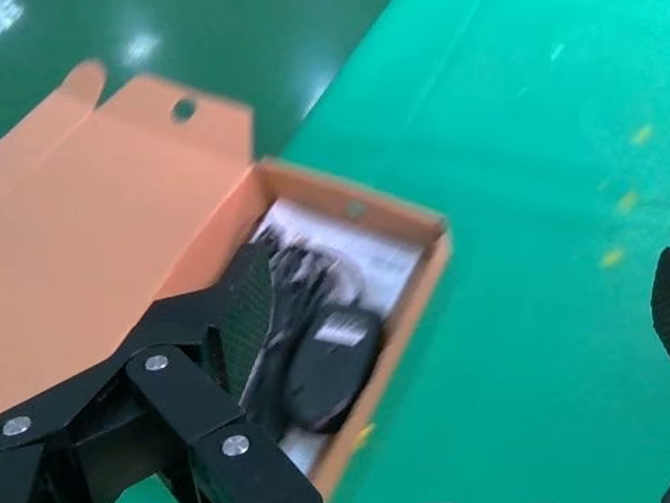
Query: Estimate how far from the lens the box located at (415, 236) is. [centimeters]
Result: 48.7
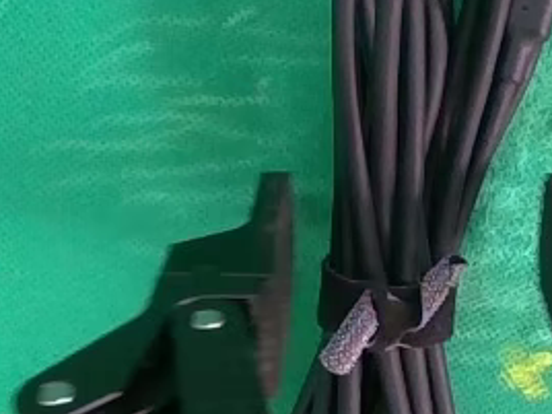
Query: Estimate how far from the lens the spot at pixel (237, 404) is. [centimeters]
Result: 10.4
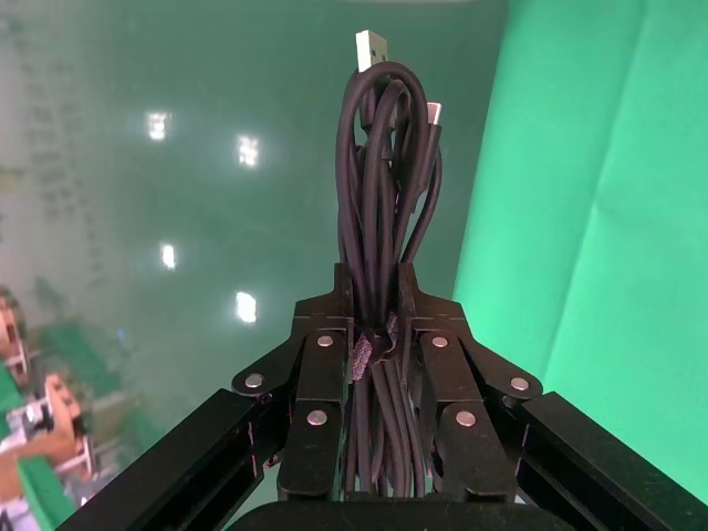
Query: Estimate how far from the lens the spot at pixel (464, 156) is. [centimeters]
Result: 46.7
